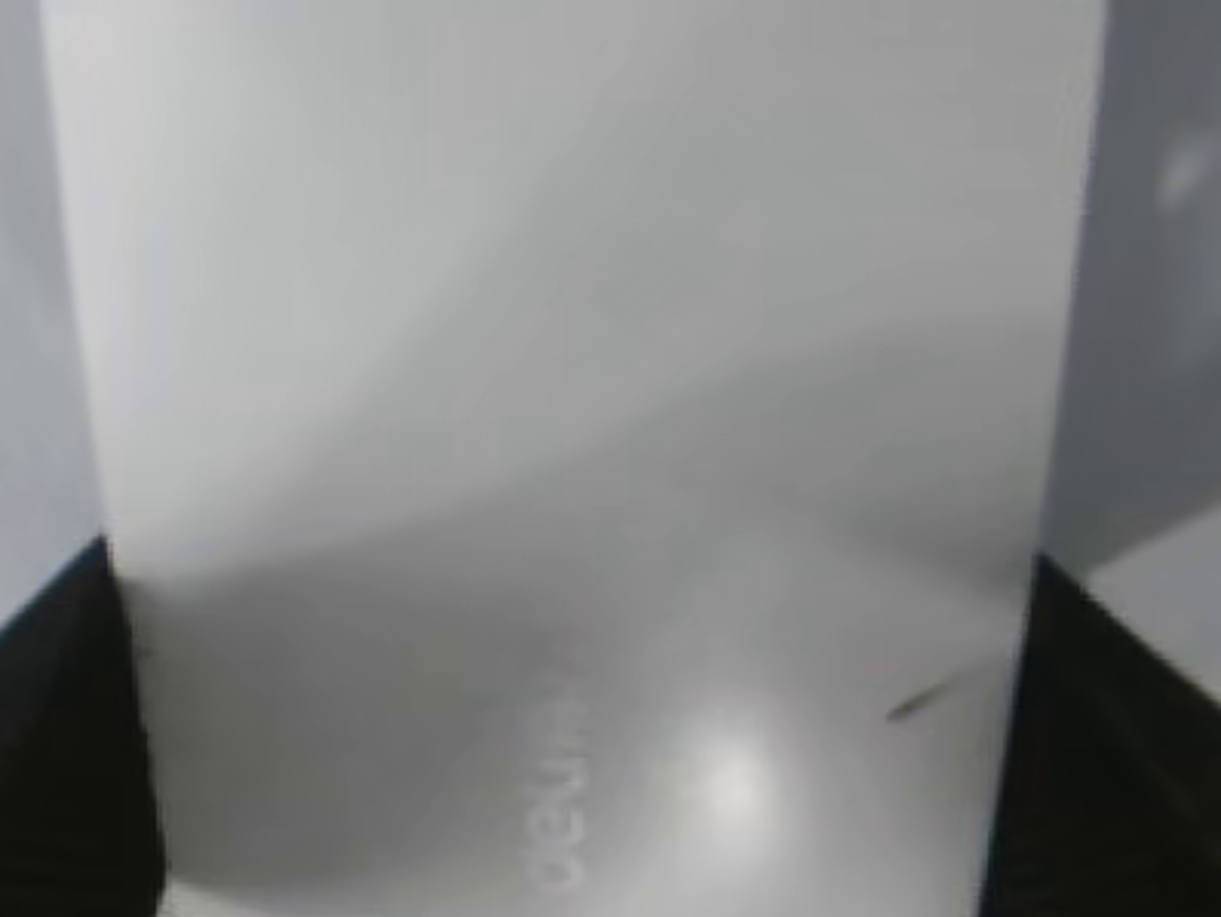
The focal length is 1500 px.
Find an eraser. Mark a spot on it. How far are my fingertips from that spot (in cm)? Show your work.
Where the fingertips would meet: pixel (557, 624), depth ≈ 12.1 cm
Eraser: pixel (569, 305), depth ≈ 9.3 cm
Ahead = object depth − fingertip depth = 9.3 − 12.1 = -2.8 cm
Right of the fingertips ≈ 0.1 cm
Down from the fingertips ≈ -2.6 cm
Total distance = √(ahead² + right² + down²) = √((-2.8)² + 0.1² + (-2.6)²) = 3.8 cm
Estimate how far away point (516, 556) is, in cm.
10.0
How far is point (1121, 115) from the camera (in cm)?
11.3
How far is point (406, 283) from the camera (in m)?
0.093
